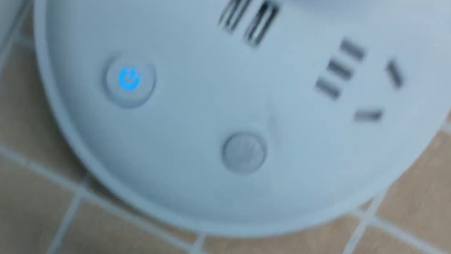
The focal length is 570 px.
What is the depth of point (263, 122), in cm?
17.5
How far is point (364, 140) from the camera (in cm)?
17.4
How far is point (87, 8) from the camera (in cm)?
17.6
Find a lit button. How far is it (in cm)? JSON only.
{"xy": [130, 80], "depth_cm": 17.5}
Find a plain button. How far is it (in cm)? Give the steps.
Location: (245, 151)
Edge pixels: (223, 148), (264, 158)
Span in the image = √((264 - 223)² + (158 - 148)²) = 42 px
Physical span ≈ 1.3 cm
Distance = focal length · physical span / span in the image = 570 · 1.3 / 42 = 17.6 cm
